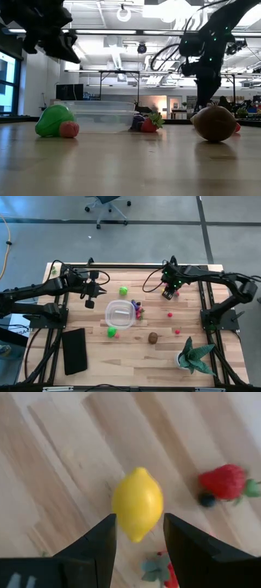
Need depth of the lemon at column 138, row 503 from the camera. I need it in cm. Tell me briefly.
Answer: Roughly 13.3 cm from the viewpoint.
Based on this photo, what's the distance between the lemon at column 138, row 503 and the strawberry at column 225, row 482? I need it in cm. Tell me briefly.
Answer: Estimated: 7.7 cm.
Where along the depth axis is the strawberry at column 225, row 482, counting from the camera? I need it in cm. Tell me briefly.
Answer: 14.8 cm from the camera.
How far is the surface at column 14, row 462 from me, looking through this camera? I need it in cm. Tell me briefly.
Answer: 16.8 cm from the camera.
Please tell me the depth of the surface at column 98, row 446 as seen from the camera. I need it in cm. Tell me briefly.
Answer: 16.9 cm.
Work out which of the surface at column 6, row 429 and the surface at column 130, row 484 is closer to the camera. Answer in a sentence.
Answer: The surface at column 130, row 484 is closer.
